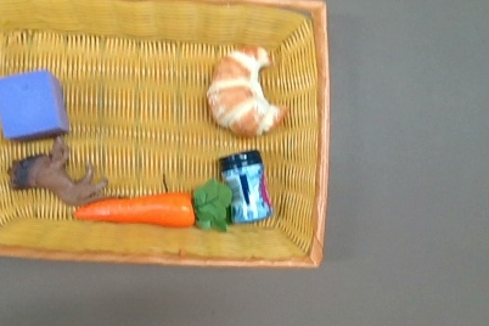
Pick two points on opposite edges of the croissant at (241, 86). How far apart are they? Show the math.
True span ~ 9.4 cm
Endpoints: (229, 53), (258, 134)
Span in pixels = sqrt((258 - 229)**2 + (134 - 53)**2) = 86 px
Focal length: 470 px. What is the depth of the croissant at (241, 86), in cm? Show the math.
Distance from the camera = focal length * true span / span in pixels = 470 * 9.4 / 86 = 51.4 cm
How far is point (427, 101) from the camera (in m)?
0.572
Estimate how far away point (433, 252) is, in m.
0.586
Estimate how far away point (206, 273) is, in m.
0.581
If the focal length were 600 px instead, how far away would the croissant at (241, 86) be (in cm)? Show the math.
Distance from the camera = focal length * true span / span in pixels = 600 * 9.4 / 86 = 65.6 cm
